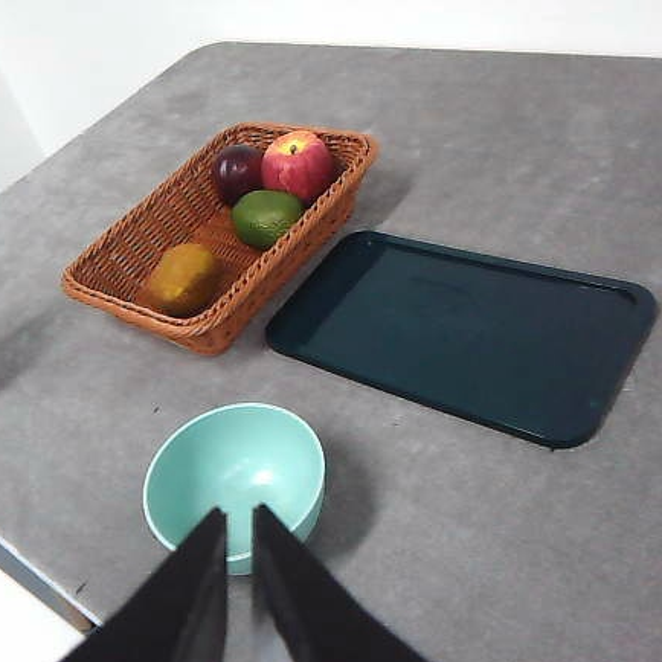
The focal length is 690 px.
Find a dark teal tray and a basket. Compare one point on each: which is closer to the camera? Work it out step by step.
Dark teal tray: pixel (462, 328), depth ≈ 54.0 cm
Basket: pixel (217, 231), depth ≈ 71.5 cm
Depths: 54.0 < 71.5
Answer: dark teal tray
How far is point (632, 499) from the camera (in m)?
0.415
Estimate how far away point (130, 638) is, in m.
0.080
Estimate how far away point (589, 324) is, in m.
0.510
